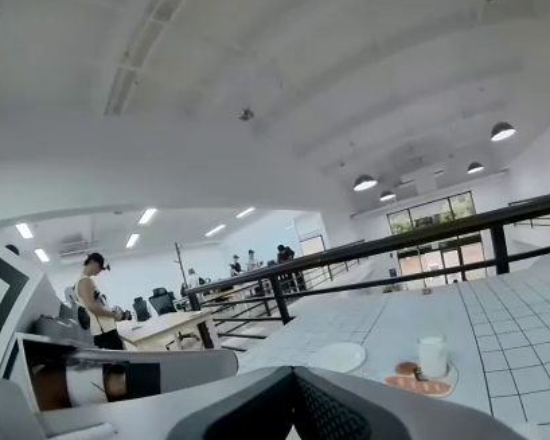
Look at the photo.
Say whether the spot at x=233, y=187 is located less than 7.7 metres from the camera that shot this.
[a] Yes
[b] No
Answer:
a
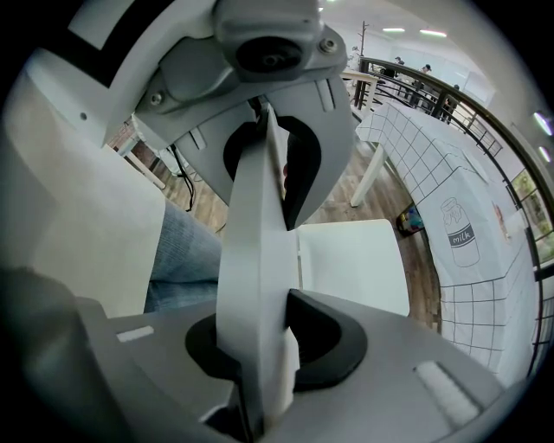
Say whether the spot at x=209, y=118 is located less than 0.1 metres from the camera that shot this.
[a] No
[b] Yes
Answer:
b
